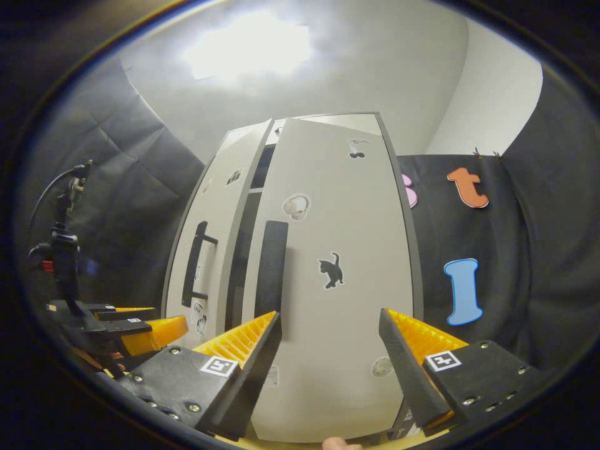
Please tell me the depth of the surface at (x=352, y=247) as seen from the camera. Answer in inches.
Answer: 11.7 in.
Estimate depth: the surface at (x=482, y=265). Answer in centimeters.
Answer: 52.9 cm.
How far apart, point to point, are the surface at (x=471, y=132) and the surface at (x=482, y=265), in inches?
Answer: 52.1 in.
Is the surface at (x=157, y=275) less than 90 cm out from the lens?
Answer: Yep.
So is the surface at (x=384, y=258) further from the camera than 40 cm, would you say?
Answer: Nope.
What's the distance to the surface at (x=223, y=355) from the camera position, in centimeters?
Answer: 8.1 cm.
